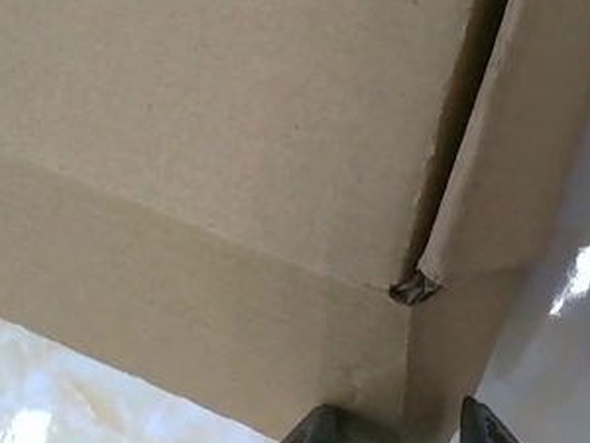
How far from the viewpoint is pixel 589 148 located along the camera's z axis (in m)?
0.153

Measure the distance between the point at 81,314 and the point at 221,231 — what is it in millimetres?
48

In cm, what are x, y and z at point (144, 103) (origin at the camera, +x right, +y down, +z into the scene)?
(-2.4, -1.9, 13.4)

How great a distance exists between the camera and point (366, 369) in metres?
0.125

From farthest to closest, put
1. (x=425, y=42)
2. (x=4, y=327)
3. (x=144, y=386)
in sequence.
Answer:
1. (x=4, y=327)
2. (x=144, y=386)
3. (x=425, y=42)

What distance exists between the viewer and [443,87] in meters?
0.110

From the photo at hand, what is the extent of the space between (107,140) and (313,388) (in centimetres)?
5.5

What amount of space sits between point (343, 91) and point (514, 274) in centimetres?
6.2

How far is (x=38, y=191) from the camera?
0.150 metres

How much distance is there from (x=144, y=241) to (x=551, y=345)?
0.085m

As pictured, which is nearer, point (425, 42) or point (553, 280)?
point (425, 42)

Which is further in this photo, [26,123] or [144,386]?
[144,386]

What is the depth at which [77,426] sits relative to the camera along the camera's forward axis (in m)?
0.232

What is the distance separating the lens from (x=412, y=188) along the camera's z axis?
0.364 feet

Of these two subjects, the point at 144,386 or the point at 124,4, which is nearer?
the point at 124,4

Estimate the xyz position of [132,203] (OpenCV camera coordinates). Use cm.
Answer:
(-2.7, -0.3, 13.7)

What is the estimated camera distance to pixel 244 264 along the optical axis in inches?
5.05

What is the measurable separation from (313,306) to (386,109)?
0.109 feet

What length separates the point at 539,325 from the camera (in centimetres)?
15.9

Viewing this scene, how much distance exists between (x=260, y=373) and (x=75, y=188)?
4.6 centimetres

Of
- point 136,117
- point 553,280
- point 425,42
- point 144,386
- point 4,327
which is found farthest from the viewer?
point 4,327

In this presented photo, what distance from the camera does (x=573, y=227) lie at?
0.155 meters

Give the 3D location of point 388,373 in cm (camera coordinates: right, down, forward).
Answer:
(1.5, 2.5, 12.4)
